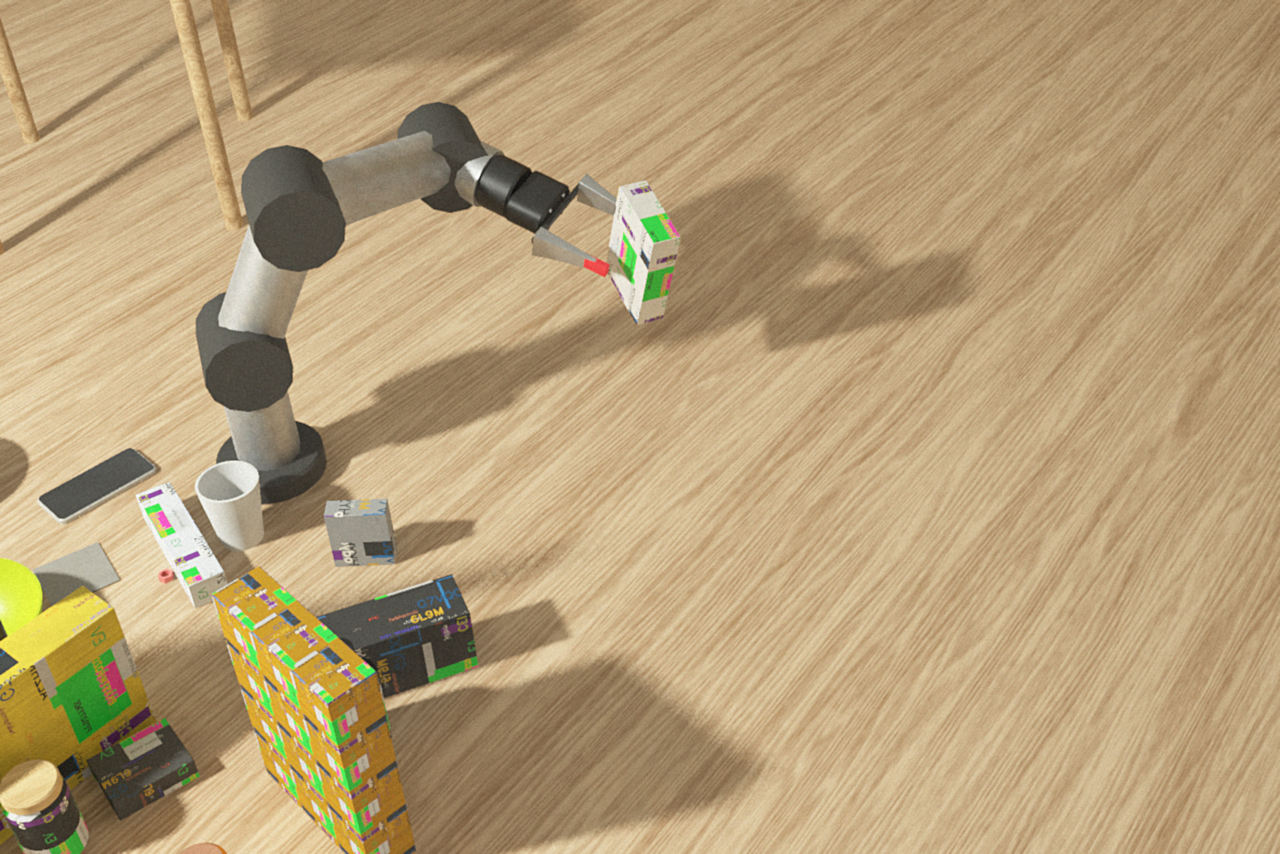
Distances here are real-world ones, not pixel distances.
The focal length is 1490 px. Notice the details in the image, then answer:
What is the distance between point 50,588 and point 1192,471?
1424 millimetres

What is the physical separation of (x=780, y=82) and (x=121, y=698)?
5.592ft

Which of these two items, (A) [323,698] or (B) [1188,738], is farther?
(B) [1188,738]

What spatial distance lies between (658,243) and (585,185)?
7.18 inches

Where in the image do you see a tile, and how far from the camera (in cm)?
(76, 573), 182.2 cm

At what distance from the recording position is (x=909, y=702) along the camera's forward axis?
1.62 meters

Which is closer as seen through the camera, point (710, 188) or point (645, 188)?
point (645, 188)

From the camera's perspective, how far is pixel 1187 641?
1677 millimetres

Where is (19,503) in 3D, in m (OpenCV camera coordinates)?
(-0.802, 0.099, 1.929)

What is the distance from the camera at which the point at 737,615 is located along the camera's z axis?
1732mm

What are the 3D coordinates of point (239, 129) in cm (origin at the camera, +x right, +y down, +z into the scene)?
(-72.3, -53.7, 269.5)

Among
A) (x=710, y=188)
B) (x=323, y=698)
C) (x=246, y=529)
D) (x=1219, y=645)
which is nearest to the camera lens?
(x=323, y=698)

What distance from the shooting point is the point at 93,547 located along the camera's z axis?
185.6 centimetres

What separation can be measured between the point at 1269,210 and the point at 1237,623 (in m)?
0.93

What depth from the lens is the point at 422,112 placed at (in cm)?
197.3

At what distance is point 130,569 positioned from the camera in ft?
6.00

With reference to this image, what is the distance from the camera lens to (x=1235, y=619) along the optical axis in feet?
5.58

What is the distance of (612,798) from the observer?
5.055 feet

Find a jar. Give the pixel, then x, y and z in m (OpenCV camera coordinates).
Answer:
[42,810], at (-0.579, 0.372, 1.447)
